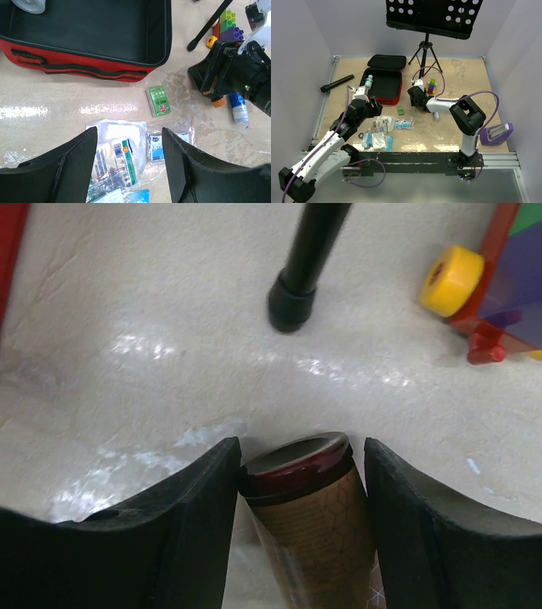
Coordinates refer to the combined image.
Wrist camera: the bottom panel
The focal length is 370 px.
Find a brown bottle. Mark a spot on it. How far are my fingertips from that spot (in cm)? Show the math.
Where the fingertips would meet: pixel (303, 447), depth ≈ 14.9 cm
Brown bottle: pixel (312, 522), depth ≈ 12.2 cm
Forward = object depth - fingertip depth = 12.2 - 14.9 = -2.7 cm
Right of the fingertips ≈ 0.3 cm
Down from the fingertips ≈ 2.2 cm
Distance = √(forward² + right² + down²) = √((-2.7)² + 0.3² + 2.2²) = 3.5 cm
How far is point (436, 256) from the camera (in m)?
0.165
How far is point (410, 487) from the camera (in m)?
0.094
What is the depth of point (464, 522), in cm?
6.5
